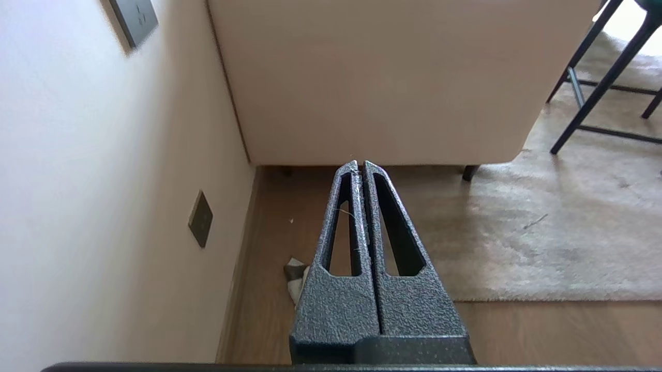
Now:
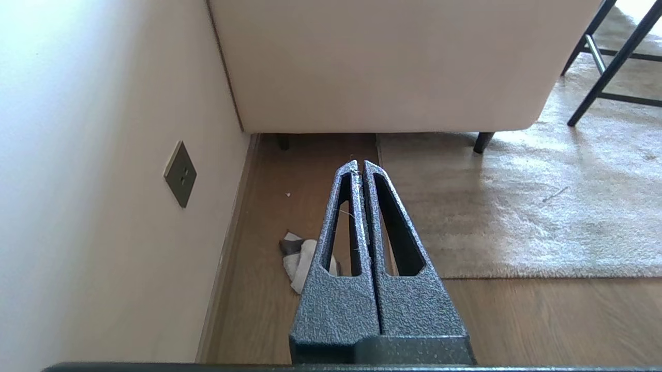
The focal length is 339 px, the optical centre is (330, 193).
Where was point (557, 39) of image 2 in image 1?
[533, 89]
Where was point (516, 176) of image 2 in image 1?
[500, 204]
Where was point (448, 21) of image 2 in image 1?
[435, 75]
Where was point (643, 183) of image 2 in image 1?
[616, 210]
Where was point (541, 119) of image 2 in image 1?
[526, 146]
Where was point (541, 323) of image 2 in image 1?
[517, 343]
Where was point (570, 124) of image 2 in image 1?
[552, 152]
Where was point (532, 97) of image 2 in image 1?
[513, 136]
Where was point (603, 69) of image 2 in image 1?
[582, 103]
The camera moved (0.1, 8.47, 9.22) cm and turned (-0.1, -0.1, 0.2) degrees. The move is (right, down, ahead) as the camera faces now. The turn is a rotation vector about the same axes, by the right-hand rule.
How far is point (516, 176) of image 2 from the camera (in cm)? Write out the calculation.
In image 1: (500, 204)
Lens distortion: small
Without the rotation = (500, 204) rotated by (0.1, 0.1, -0.2) degrees = (501, 203)
Parallax in y = 203 - 176 = 27 px
Pixels from centre = 203 - 193 = 10 px
Depth = (focal length * move down - pixels from centre * move ahead) / parallax = (339 * 8.47 - 10 * 9.22) / 27 = (2871.33 - 92.2) / 27 = 2779.13 / 27 = 102.9 cm
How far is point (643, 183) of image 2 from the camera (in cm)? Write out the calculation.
In image 1: (616, 210)
Lens distortion: small
Without the rotation = (616, 210) rotated by (0.1, 0.1, -0.2) degrees = (617, 208)
Parallax in x = 617 - 643 = -26 px
Pixels from centre = 617 - 330 = 287 px
Depth = (focal length * move right - pixels from centre * move ahead) / parallax = (339 * 0.1 - 287 * 9.22) / (-26) = (33.9 - 2646.14) / (-26) = -2612.24 / (-26) = 100.5 cm
